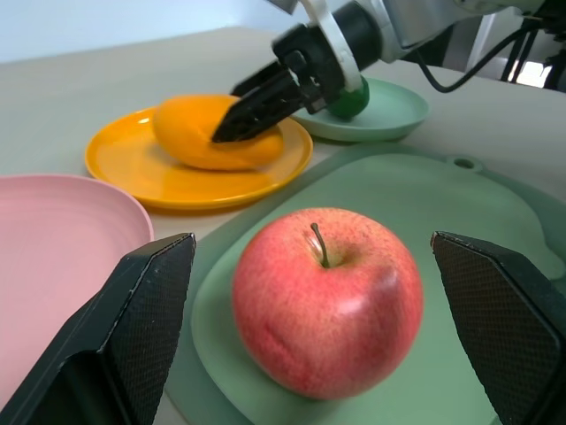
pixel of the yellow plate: <133, 173>
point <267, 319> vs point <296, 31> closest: Point <267, 319>
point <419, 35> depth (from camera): 25.0cm
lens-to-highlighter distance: Not found
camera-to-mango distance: 27.1cm
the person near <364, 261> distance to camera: No person in this image
